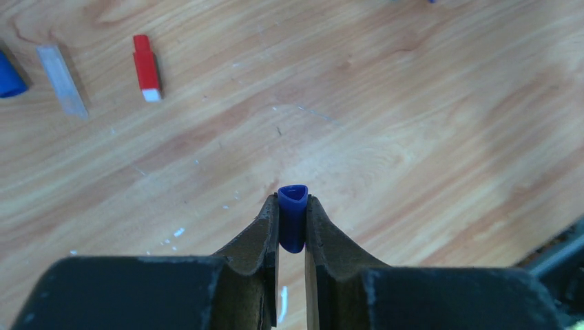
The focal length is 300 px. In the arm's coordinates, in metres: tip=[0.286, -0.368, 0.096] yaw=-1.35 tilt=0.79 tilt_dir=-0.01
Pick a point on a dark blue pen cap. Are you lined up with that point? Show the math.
Dark blue pen cap: at (293, 194)
Where the gripper would land if lowered straight down: (269, 177)
Gap right in the picture: about -0.005 m, after correcting for the viewing angle (in raw pixels, the point is right of the landing spot)
Gap up in the picture: about 0.008 m, after correcting for the viewing angle (in raw pixels, the point is below the landing spot)
Picture right, in the arm's axes = (cos(yaw), sin(yaw)) = (cos(-1.35), sin(-1.35)) = (0.219, -0.976)
Picture up, in the arm's axes = (-sin(yaw), cos(yaw)) = (0.976, 0.219)
Move = gap right * picture right + gap up * picture up = -0.005 * (0.219, -0.976) + 0.008 * (0.976, 0.219) = (0.007, 0.007) m
Goal = tip + move = (0.286, -0.368) + (0.007, 0.007) = (0.293, -0.361) m
Distance to move = sqrt(0.007^2 + 0.007^2) = 0.010 m
Lined up (within 0.02 m)? 0.010 < 0.02, so yes
